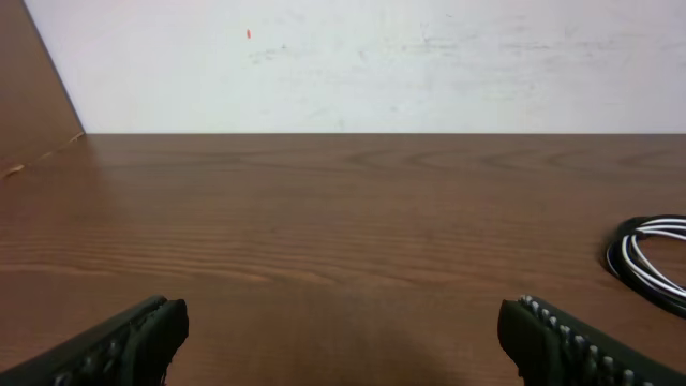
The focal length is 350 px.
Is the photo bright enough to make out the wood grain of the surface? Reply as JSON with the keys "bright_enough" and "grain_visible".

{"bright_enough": true, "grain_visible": true}

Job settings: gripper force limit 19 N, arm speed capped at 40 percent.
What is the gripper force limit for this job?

The gripper force limit is 19 N.

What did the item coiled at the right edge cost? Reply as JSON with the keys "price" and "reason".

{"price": null, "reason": "A photo can't show what the item cost."}

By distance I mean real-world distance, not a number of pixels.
Measure how far the spot at pixel (x=391, y=295) and the spot at pixel (x=244, y=160) are from each other. Round it.

13in

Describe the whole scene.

A brown wood-grain surface fills most of the view, with a pale, slightly marked wall or panel behind it and a brown panel at the left. A black and white coil of cable or cord lies at the right edge. Two dark gripper fingers reach in from the bottom corners.

Find the distance between the wall at (x=429, y=64) and the camera. Round it.

22in

